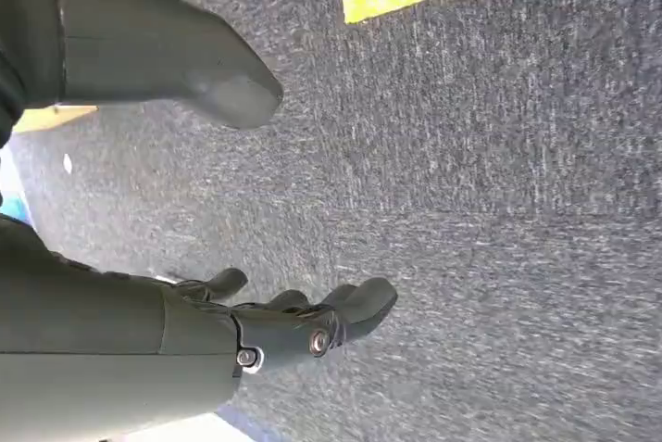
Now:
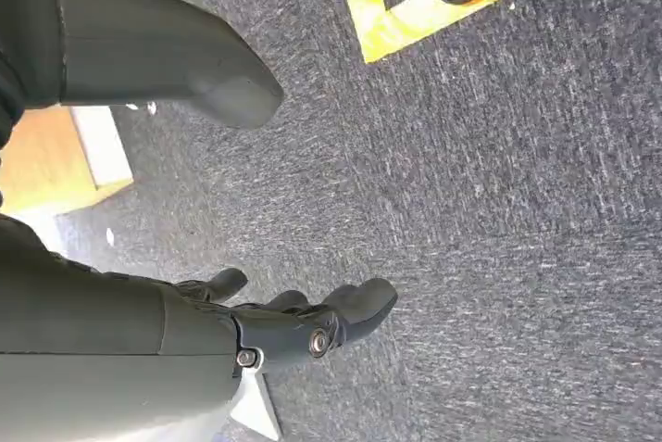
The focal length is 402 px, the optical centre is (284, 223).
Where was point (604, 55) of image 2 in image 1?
[563, 54]
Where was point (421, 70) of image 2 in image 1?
[398, 40]
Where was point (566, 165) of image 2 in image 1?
[513, 154]
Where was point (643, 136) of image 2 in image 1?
[581, 137]
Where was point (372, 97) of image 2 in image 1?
[347, 59]
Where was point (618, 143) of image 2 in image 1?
[559, 140]
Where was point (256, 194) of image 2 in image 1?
[223, 140]
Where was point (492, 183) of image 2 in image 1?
[446, 161]
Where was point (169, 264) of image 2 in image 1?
[129, 199]
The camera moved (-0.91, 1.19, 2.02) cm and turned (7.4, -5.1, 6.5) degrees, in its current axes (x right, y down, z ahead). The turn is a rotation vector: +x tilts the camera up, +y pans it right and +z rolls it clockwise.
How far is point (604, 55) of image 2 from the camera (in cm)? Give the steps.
In image 1: (563, 54)
Lens distortion: small
Corrected for the turn = (563, 54) rotated by (-7.4, 5.1, -6.5) degrees = (584, 71)
Parallax in x = 584 - 604 = -20 px
Pixels from centre = 584 - 284 = 300 px
Depth = (focal length * move right - pixels from centre * move ahead) / parallax = (402 * (-0.91) - 300 * 2.02) / (-20) = (-365.82 - 606) / (-20) = -971.82 / (-20) = 48.6 cm
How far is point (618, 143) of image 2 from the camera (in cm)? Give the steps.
In image 1: (559, 140)
Lens distortion: small
Corrected for the turn = (559, 140) rotated by (-7.4, 5.1, -6.5) degrees = (598, 156)
Parallax in x = 598 - 618 = -20 px
Pixels from centre = 598 - 284 = 314 px
Depth = (focal length * move right - pixels from centre * move ahead) / parallax = (402 * (-0.91) - 314 * 2.02) / (-20) = (-365.82 - 634.28) / (-20) = -1000.1 / (-20) = 50.0 cm
